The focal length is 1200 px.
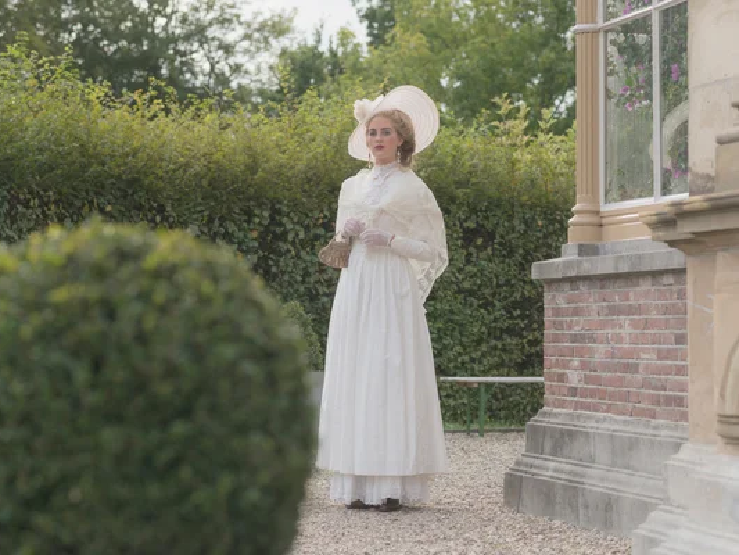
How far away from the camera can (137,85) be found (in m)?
25.2

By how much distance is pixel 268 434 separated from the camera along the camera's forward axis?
8.26ft

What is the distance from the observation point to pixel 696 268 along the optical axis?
457cm

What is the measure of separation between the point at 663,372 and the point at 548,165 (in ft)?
21.8

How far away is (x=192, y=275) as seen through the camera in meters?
2.54

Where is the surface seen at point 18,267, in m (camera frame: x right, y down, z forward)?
(-0.75, -0.02, 2.57)

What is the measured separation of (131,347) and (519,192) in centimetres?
985

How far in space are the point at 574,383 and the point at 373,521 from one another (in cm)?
132

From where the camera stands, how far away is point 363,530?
20.1 ft

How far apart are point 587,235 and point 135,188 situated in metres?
4.34

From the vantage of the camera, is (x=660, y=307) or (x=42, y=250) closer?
(x=42, y=250)

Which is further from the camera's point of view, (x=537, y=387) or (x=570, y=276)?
(x=537, y=387)

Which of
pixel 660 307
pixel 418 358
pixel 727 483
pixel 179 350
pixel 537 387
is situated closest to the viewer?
pixel 179 350

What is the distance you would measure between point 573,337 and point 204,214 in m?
4.36

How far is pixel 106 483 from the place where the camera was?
2.39 meters

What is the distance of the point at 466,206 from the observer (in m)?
11.7

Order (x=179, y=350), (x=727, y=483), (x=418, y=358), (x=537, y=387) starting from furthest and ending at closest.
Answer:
(x=537, y=387) → (x=418, y=358) → (x=727, y=483) → (x=179, y=350)

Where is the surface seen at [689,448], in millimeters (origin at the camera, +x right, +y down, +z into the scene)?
(1229, 657, 4586)

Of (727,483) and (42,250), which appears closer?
(42,250)

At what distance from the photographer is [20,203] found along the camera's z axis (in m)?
9.15

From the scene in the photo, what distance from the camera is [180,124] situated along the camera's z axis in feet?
34.2

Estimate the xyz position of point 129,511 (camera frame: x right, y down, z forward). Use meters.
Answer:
(-0.48, 0.47, 2.40)

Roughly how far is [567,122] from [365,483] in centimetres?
2040
